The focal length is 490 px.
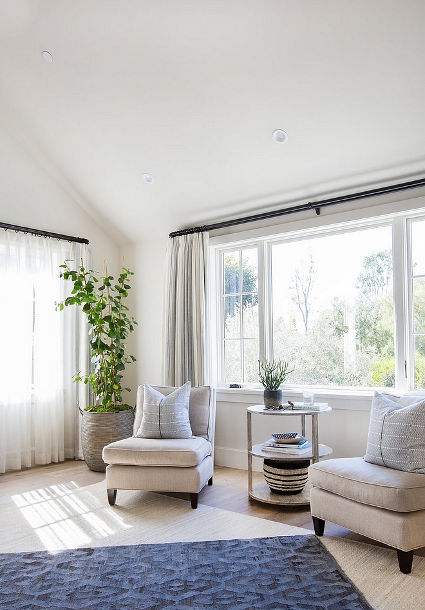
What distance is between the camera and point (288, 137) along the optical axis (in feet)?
12.2

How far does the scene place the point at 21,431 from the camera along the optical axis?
15.4 feet

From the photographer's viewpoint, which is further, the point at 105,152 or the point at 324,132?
the point at 105,152

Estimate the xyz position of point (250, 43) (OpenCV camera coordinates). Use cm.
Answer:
(24, -166, 314)

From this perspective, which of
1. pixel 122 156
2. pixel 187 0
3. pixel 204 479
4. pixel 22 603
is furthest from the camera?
pixel 122 156

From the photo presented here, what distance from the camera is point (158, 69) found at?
3.55m

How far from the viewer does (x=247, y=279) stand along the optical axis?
4785 mm

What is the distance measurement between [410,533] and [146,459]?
5.89 feet

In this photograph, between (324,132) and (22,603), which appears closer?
(22,603)

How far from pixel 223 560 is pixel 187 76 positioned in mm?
3133

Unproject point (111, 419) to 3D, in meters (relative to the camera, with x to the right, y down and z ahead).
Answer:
(-0.95, 1.07, 4.62)

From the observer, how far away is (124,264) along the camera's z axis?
584cm

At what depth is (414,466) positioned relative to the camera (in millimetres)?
2625

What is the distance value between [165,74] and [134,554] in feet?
10.4

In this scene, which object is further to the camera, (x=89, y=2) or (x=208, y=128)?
(x=208, y=128)

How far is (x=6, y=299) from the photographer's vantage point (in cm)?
464

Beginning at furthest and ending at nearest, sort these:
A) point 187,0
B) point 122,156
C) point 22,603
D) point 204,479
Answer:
point 122,156 > point 204,479 > point 187,0 > point 22,603

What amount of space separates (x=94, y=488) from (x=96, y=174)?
9.69 ft

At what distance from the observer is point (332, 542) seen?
2.85 metres

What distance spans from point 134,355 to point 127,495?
207cm

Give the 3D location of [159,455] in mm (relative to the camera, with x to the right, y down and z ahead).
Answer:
(-375, 1064, 3480)

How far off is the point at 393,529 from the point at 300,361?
2003 mm

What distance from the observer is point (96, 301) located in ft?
16.5
